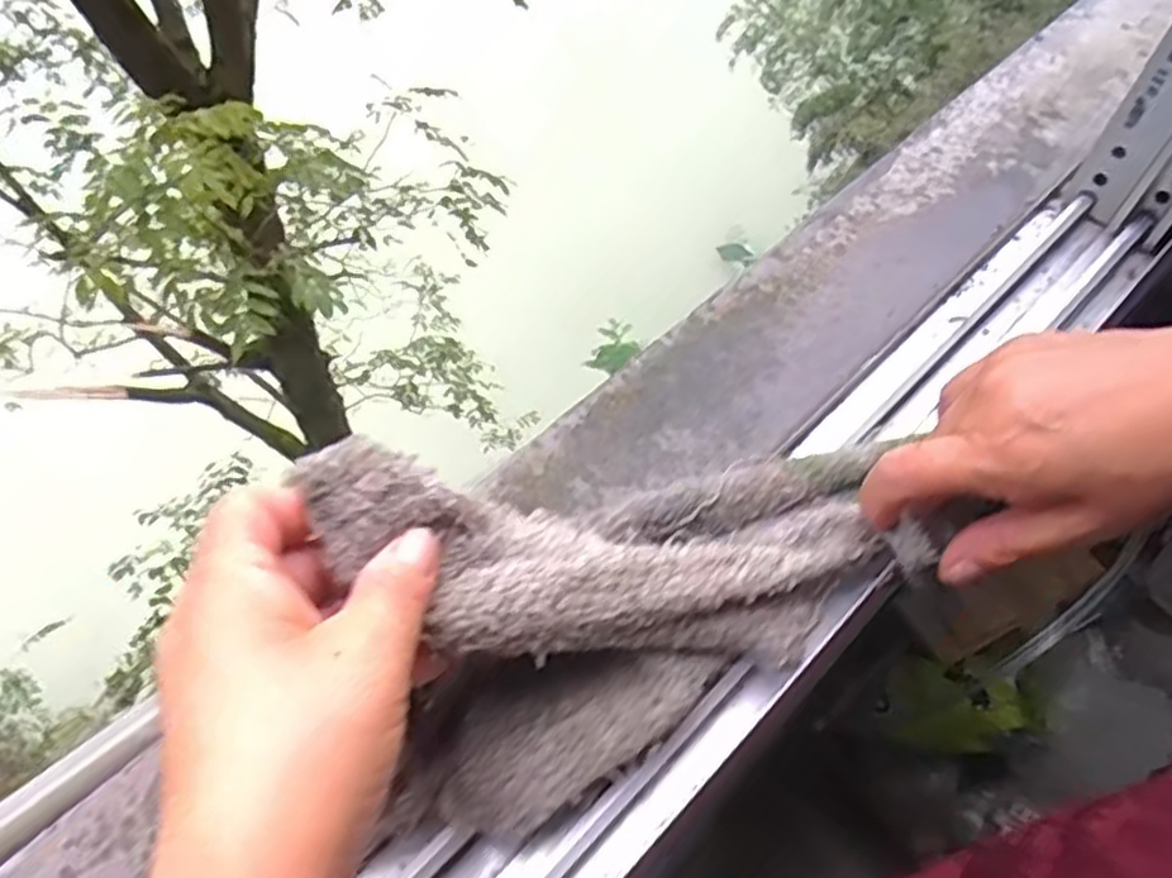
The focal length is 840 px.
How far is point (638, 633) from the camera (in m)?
0.243
